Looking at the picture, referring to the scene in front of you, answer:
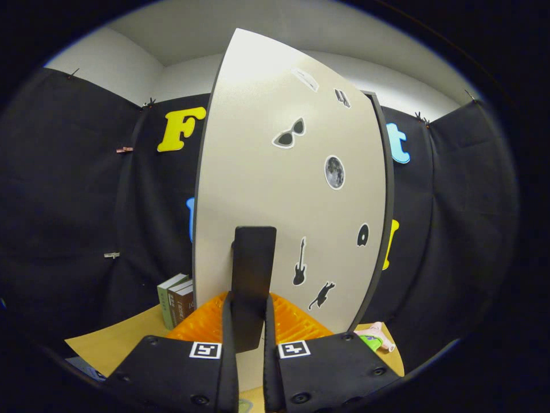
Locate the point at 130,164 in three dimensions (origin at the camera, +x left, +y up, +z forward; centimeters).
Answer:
(82.9, 29.9, 83.4)

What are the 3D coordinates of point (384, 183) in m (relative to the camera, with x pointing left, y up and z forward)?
(-0.217, 0.054, 0.325)

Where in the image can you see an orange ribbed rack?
(297, 324)

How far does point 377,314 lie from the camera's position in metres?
0.801

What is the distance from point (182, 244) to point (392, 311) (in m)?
1.304

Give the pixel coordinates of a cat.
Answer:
(321, 295)

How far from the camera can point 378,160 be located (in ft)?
1.028

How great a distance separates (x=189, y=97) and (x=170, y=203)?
757 mm

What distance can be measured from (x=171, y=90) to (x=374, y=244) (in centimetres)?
149.3

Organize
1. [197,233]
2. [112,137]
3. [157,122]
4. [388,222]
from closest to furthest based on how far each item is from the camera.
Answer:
[197,233] < [388,222] < [112,137] < [157,122]

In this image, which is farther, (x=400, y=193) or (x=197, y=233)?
(x=400, y=193)

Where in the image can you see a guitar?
(299, 266)

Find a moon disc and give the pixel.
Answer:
(334,171)

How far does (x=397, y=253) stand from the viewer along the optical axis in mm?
798

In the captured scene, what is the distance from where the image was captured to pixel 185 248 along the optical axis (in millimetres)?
839

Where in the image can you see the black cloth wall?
(62, 200)

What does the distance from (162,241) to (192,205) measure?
0.947 feet

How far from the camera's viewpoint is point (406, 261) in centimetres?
79.6

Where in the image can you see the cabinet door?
(279,189)

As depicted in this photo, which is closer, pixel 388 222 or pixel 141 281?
pixel 388 222

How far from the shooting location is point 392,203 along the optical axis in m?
0.325

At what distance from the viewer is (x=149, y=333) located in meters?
0.419

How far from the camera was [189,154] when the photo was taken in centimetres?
85.7
